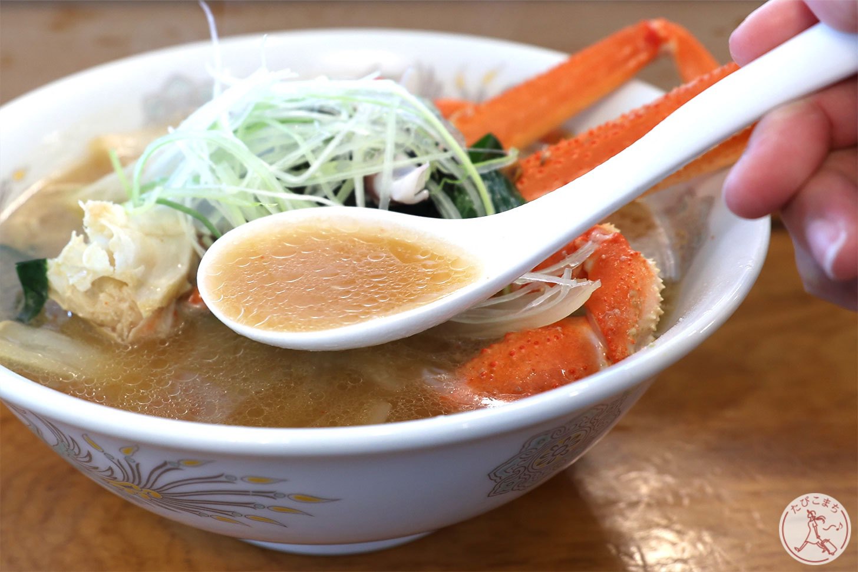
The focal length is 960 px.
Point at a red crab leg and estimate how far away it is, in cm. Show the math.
Location: (578, 83)
Edge pixels: (460, 129), (692, 37)
Span in pixels = √((692 − 460)² + (129 − 37)²) = 250 px
Physical span ≈ 7.9 cm
Distance = focal length × physical span / span in pixels = 960 × 7.9 / 250 = 30.3 cm
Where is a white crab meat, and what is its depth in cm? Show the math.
Location: (125, 269)
Edge pixels: (63, 307), (189, 228)
Span in pixels = √((189 − 63)² + (307 − 228)²) = 149 px
Physical span ≈ 3.6 cm
Distance = focal length × physical span / span in pixels = 960 × 3.6 / 149 = 23.2 cm
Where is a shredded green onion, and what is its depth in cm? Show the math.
Location: (303, 152)
Edge pixels: (114, 163), (512, 156)
Span in pixels = √((512 − 114)² + (163 − 156)²) = 398 px
Physical span ≈ 10.4 cm
Distance = focal length × physical span / span in pixels = 960 × 10.4 / 398 = 25.1 cm
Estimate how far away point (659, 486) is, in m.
0.239
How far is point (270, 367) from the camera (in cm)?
22.6
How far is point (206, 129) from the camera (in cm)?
25.0
